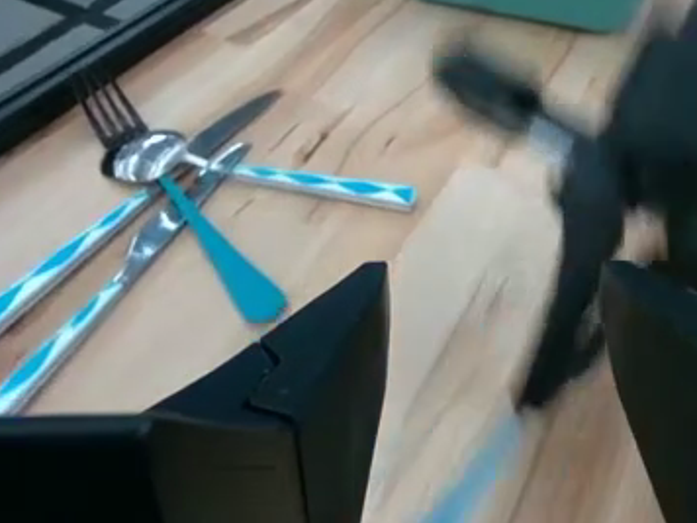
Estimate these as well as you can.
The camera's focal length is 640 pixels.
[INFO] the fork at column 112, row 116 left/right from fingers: 0.204 m to the left
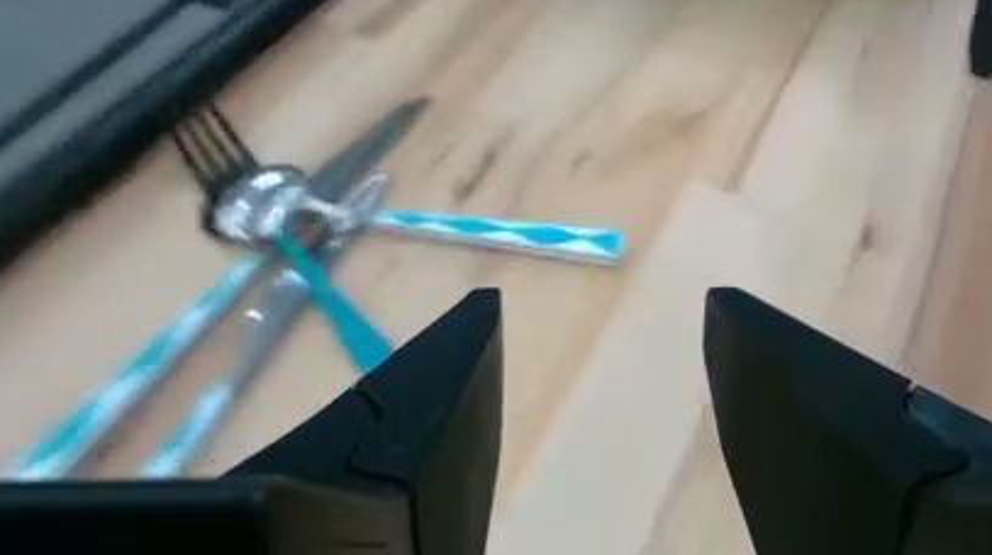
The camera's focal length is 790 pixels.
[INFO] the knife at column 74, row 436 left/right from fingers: 0.160 m to the left
